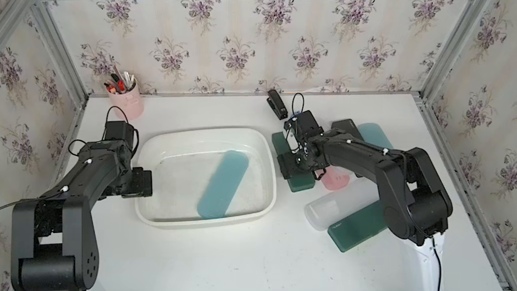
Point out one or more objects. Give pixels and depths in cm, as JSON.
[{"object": "white plastic storage box", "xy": [183, 161], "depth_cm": 106.0}, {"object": "pink pen holder cup", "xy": [131, 101], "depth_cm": 109.9}, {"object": "pens in cup", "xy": [116, 86], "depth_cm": 108.0}, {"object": "dark green pencil case front", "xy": [348, 233], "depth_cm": 90.9}, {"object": "black stapler", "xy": [276, 104], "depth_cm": 116.3}]
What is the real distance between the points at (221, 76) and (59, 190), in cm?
75.9
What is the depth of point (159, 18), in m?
1.053
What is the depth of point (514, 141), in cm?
90.4
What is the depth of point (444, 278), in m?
0.616
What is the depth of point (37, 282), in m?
0.464
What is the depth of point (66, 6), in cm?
100.3
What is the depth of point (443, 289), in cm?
62.9
